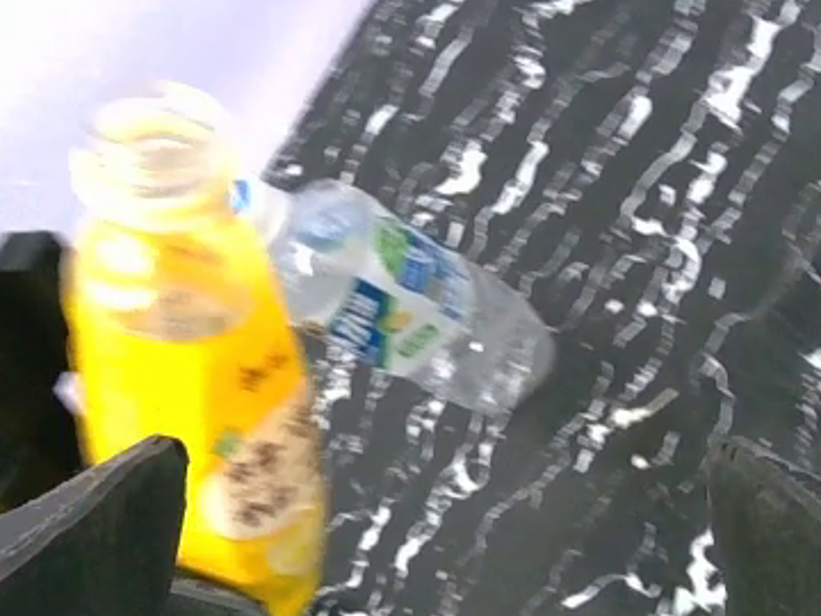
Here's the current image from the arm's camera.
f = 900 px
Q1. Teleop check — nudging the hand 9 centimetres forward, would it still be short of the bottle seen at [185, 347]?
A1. No.

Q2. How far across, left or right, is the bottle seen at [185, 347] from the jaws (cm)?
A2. Left by 6.0 centimetres.

